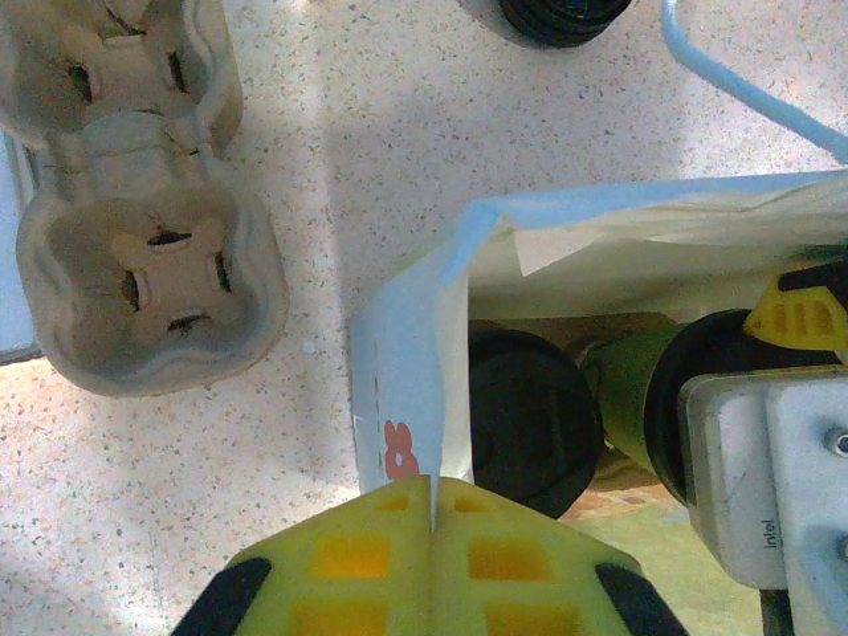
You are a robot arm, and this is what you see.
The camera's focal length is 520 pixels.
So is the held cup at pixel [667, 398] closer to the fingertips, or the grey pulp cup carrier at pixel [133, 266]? held cup
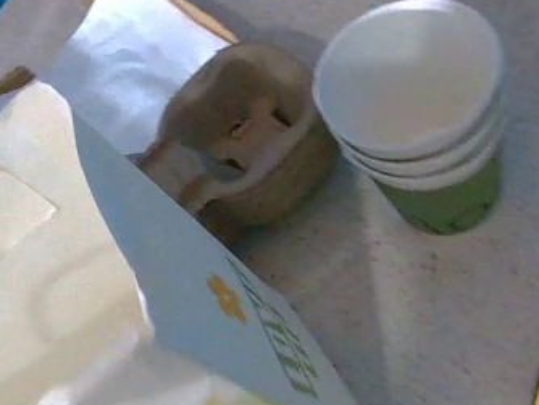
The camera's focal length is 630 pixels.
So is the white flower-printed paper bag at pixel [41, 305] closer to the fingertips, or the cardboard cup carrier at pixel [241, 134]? white flower-printed paper bag
